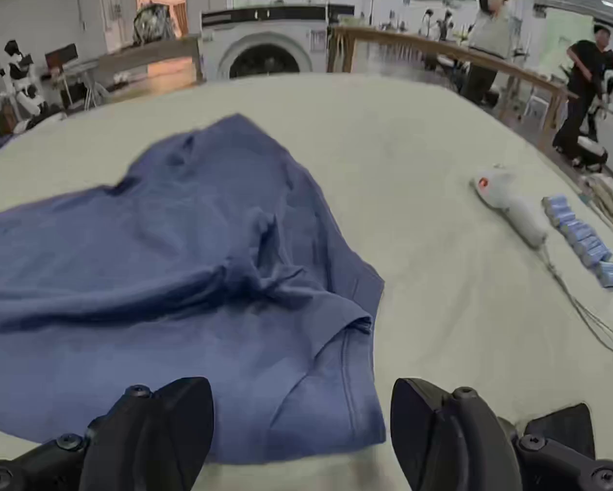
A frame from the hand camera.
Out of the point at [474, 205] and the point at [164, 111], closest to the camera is the point at [474, 205].
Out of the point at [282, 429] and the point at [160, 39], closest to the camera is the point at [282, 429].
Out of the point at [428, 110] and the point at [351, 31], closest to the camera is the point at [428, 110].
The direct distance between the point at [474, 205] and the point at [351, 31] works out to 124 cm.
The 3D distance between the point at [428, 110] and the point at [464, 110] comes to 15 cm.
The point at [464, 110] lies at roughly 60 cm from the camera.
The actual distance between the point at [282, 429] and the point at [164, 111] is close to 67 cm.
